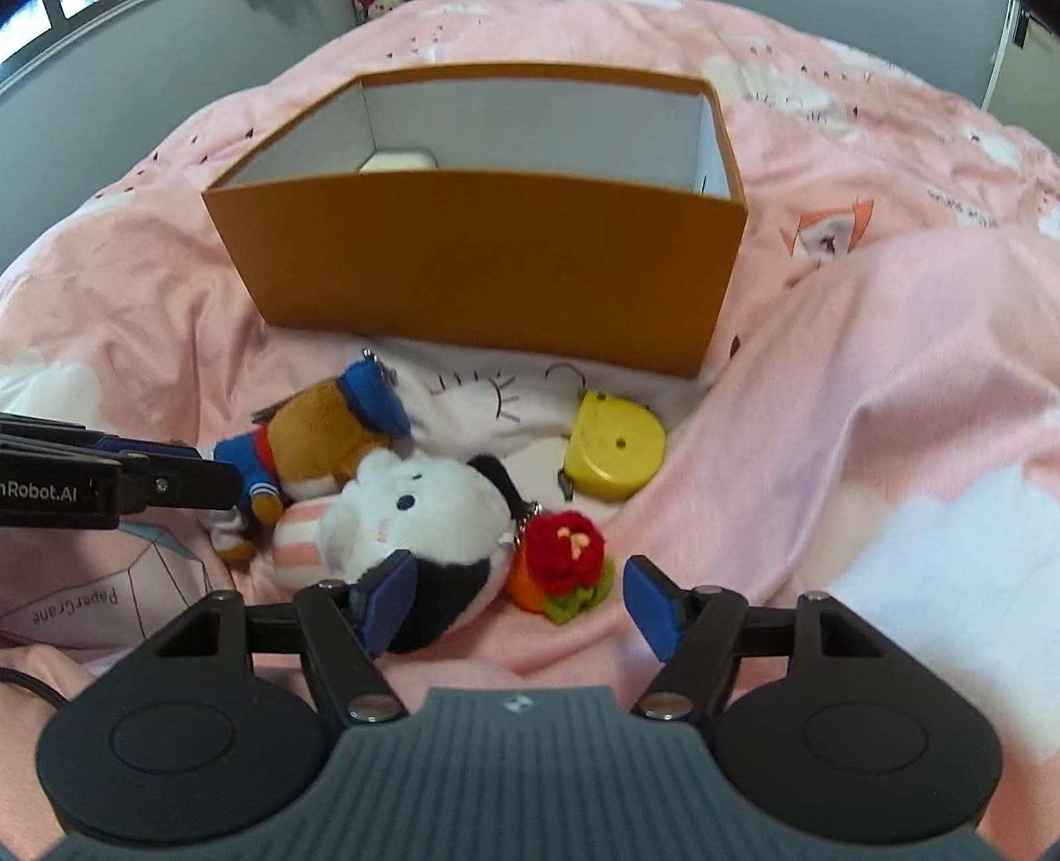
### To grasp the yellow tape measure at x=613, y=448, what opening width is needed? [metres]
0.049

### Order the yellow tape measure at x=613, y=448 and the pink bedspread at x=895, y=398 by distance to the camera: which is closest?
pink bedspread

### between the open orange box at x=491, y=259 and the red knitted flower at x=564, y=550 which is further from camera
open orange box

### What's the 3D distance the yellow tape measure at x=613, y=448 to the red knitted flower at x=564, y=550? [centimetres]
7.4

